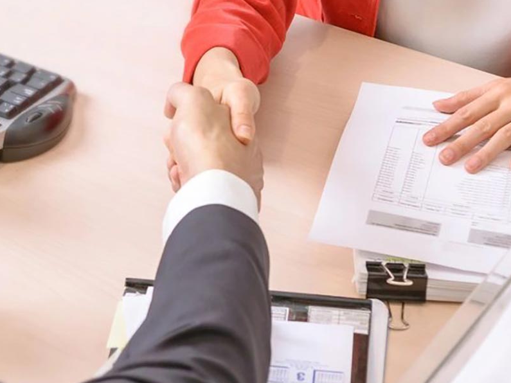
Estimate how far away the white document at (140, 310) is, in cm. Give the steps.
Endpoints: (153, 286), (128, 340)
Real span ~ 4.5 cm
Apparent span = sqrt((153 - 128)**2 + (340 - 286)**2) = 60 px
Focal length ~ 1080 px
Depth = focal length * real span / apparent span = 1080 * 4.5 / 60 = 81.0 cm
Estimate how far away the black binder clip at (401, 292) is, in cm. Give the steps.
Endpoints: (395, 259), (395, 330)
Real span ~ 5.7 cm
Apparent span = 330 - 259 = 71 px
Depth = focal length * real span / apparent span = 1080 * 5.7 / 71 = 86.7 cm
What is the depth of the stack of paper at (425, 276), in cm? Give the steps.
Endpoints: (354, 257), (483, 280)
Real span ~ 10.4 cm
Apparent span = sqrt((483 - 354)**2 + (280 - 257)**2) = 131 px
Depth = focal length * real span / apparent span = 1080 * 10.4 / 131 = 85.7 cm
